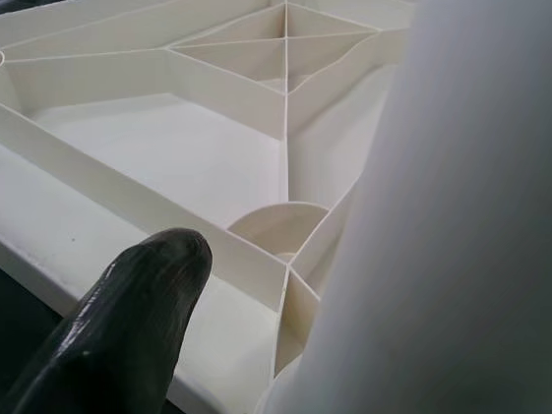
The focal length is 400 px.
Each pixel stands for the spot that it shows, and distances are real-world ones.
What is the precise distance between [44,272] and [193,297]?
3.16 inches

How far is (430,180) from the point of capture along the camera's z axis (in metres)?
0.061

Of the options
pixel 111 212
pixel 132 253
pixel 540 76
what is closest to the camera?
pixel 540 76

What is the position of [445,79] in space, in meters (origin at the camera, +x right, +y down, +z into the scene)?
(0.026, -0.020, 0.060)

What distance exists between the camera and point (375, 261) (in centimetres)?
6.0

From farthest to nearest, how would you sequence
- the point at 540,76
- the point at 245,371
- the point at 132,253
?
the point at 245,371, the point at 132,253, the point at 540,76

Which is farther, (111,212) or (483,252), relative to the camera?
(111,212)

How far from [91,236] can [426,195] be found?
0.126 m

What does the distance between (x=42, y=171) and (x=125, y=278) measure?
0.125 m

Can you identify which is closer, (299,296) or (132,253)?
(132,253)

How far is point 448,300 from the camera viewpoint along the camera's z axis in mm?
64

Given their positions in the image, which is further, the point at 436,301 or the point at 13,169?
the point at 13,169

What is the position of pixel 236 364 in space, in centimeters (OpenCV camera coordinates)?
(-1.1, 4.3, 11.0)

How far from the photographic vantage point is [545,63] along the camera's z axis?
0.156 ft

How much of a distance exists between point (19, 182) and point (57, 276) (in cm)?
5.4

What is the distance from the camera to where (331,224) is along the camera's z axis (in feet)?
0.461

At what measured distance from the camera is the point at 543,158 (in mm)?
49

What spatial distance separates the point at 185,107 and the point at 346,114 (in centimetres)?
9.8

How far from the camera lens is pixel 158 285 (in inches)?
2.85

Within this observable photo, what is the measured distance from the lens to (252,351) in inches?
4.49

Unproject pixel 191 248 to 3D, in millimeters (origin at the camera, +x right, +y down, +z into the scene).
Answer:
(-19, 9, 88)

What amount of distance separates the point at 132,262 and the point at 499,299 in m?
0.063

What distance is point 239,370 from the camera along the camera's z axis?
0.108m
